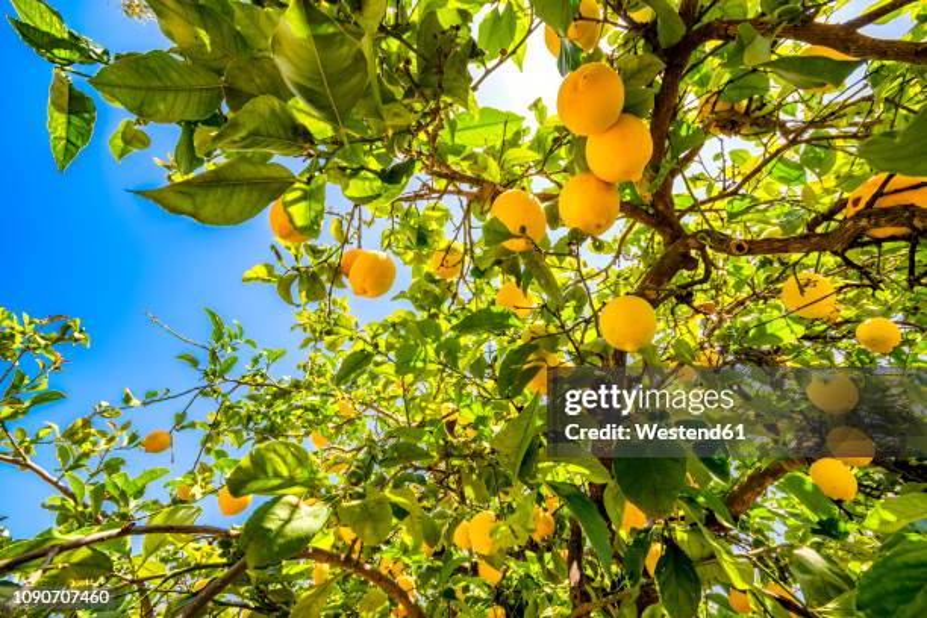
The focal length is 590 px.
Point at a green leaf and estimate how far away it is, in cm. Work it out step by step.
Position in the image: (224, 193)
Opposite edges: (137, 193), (294, 179)
Apparent span = √((294 - 137)² + (193 - 179)²) = 158 px
Actual span ≈ 11.3 cm
Distance = focal length · actual span / apparent span = 590 · 11.3 / 158 = 42.2 cm
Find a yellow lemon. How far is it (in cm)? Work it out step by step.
Position in the image: (591, 99)
Opposite edges: (571, 132), (609, 67)
Apparent span = √((609 - 571)² + (132 - 67)²) = 75 px
Actual span ≈ 6.5 cm
Distance = focal length · actual span / apparent span = 590 · 6.5 / 75 = 51.1 cm
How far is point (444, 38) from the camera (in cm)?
50.9
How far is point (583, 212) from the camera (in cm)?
57.6
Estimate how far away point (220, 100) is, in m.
0.45
